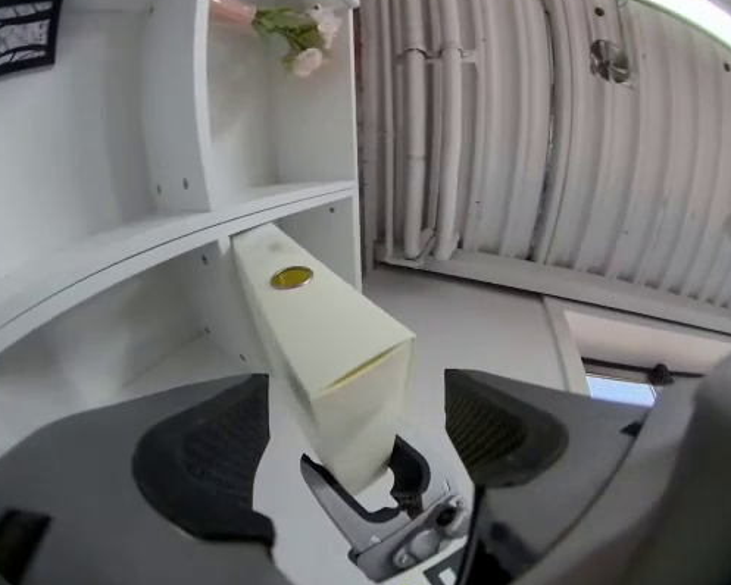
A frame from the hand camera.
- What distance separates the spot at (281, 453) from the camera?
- About 0.447 m
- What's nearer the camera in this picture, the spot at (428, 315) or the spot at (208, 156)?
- The spot at (208, 156)
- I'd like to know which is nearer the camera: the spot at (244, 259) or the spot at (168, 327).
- The spot at (244, 259)
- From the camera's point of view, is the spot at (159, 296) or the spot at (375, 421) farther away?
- The spot at (159, 296)
